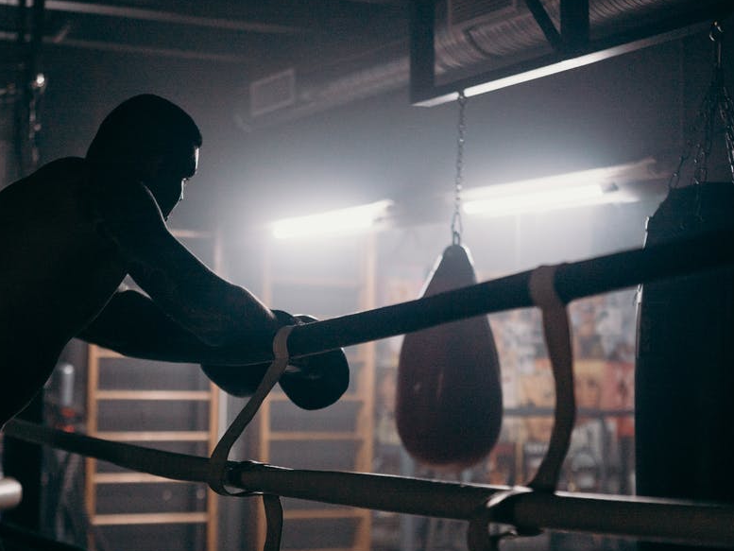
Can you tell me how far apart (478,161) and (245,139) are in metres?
2.87

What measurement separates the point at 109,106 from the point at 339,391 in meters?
6.07

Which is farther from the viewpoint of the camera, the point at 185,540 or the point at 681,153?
the point at 185,540

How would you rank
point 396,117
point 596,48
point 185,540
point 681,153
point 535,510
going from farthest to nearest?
point 185,540
point 396,117
point 681,153
point 596,48
point 535,510

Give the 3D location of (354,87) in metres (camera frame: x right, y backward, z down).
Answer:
(-0.07, -5.37, -1.06)

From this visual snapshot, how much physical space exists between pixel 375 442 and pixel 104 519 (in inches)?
92.8

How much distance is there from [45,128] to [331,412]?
2977 millimetres

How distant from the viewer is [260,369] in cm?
159

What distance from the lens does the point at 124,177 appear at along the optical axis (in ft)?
5.35

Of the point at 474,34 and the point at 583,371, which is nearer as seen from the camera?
the point at 474,34

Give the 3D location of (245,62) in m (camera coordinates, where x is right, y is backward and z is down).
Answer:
(-0.88, -6.90, -1.54)

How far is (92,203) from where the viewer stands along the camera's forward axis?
1.64 metres

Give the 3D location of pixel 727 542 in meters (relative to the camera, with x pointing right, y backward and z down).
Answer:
(0.22, -0.60, 0.17)

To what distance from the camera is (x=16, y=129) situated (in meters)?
5.43

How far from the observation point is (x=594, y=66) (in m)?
4.18

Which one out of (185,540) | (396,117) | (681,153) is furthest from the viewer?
(185,540)

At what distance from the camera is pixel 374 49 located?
17.2ft

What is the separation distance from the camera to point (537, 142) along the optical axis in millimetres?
4399

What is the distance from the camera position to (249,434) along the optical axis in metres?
7.03

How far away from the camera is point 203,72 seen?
7.13 metres

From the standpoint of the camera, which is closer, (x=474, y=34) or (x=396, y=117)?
(x=474, y=34)

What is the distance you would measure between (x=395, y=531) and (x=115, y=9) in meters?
5.50

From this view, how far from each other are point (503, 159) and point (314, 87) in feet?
5.45
